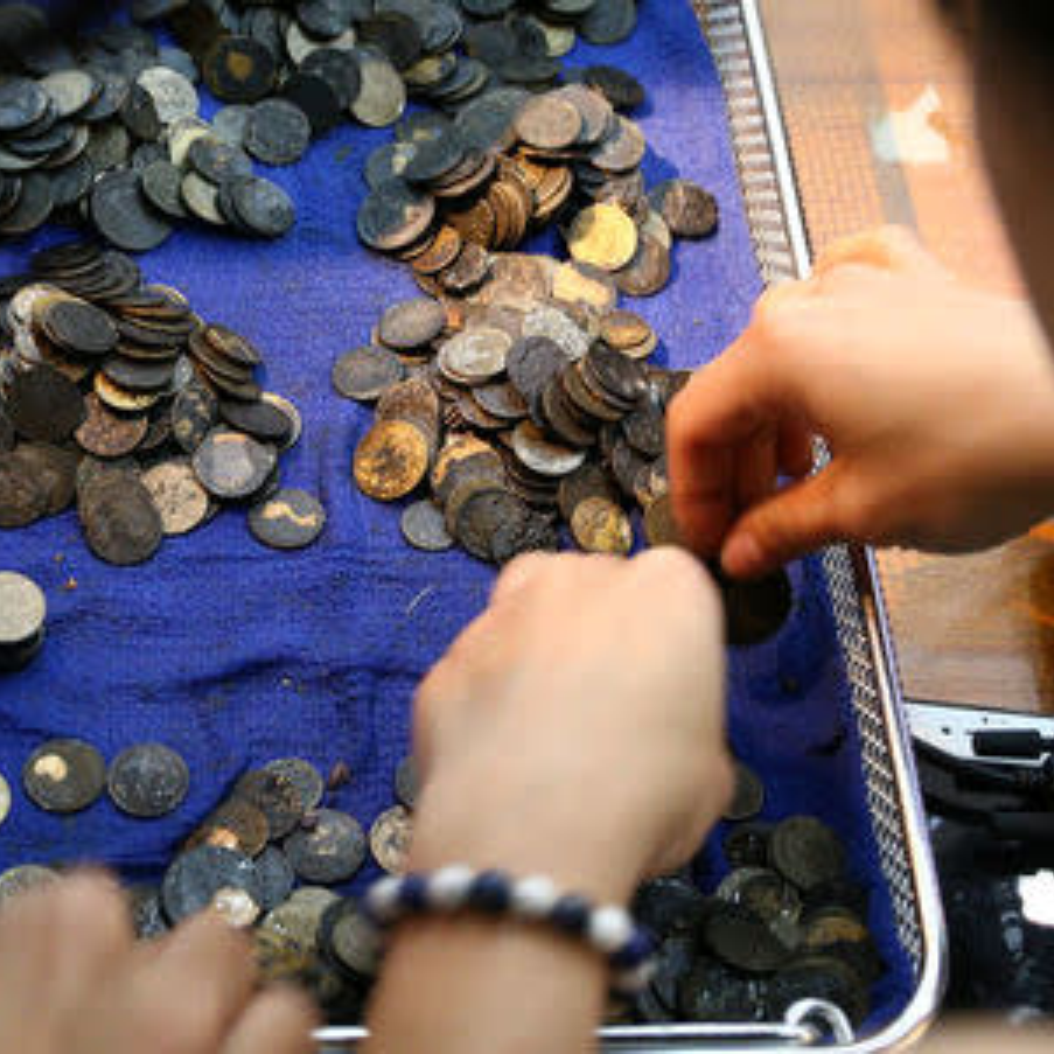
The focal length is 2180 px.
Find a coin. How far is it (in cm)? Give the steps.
Pixel: (204, 880)
Opposite edges: (162, 898), (250, 859)
Apparent size = sqrt((250 - 162)^2 + (898 - 859)^2) = 96 px
Real size ≈ 2.7 cm
Distance = focal length * real size / apparent size = 2180 * 2.7 / 96 = 61.3 cm
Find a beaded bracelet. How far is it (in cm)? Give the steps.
Pixel: (523, 908)
Opposite edges: (379, 880), (653, 947)
Apparent size = sqrt((653 - 379)^2 + (947 - 880)^2) = 282 px
Real size ≈ 5.9 cm
Distance = focal length * real size / apparent size = 2180 * 5.9 / 282 = 45.6 cm
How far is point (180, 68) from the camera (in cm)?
77.7
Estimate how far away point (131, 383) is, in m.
0.687
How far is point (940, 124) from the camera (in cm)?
82.2
